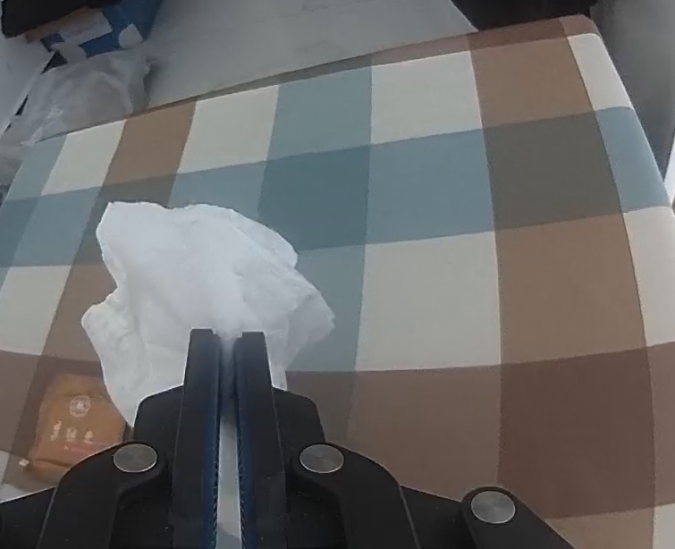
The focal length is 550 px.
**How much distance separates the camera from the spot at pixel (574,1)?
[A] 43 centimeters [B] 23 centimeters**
[A]

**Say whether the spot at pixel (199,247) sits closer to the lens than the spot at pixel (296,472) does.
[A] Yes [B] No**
[B]

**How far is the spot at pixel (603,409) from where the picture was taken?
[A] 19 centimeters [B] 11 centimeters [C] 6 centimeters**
[A]

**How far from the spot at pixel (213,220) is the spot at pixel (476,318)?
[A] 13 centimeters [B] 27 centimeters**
[A]

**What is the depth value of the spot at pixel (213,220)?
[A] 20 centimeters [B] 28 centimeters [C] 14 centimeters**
[C]

